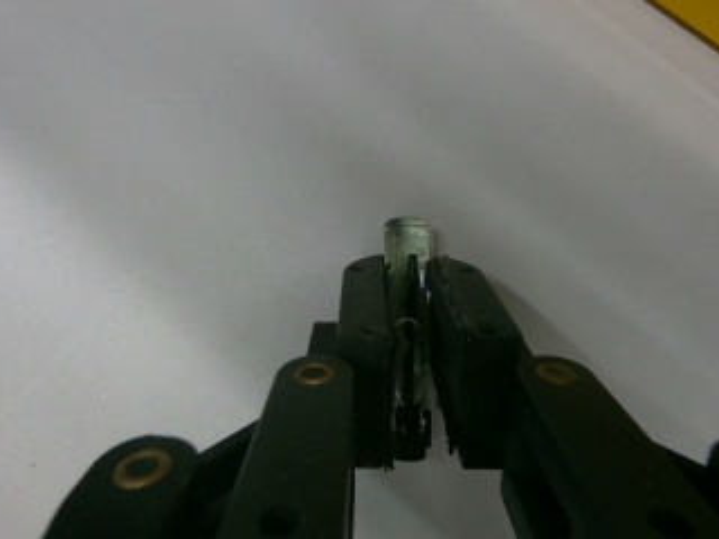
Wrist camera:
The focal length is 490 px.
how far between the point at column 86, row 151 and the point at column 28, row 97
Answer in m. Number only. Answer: 0.024
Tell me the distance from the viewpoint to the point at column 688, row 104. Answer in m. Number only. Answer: 0.119
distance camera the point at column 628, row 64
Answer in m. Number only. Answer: 0.122
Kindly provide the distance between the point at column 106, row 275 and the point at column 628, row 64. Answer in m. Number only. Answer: 0.140
